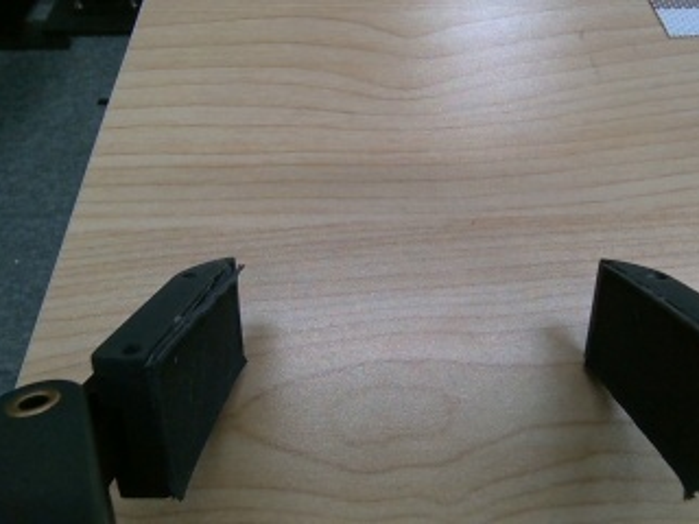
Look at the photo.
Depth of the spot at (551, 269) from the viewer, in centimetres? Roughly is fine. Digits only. 11
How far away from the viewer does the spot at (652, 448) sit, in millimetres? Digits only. 92
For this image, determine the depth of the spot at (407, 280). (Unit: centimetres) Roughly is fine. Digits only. 11
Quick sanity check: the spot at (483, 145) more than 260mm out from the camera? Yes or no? no
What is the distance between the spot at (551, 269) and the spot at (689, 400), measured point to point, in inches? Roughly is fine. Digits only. 2
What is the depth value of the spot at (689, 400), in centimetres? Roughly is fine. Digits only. 6
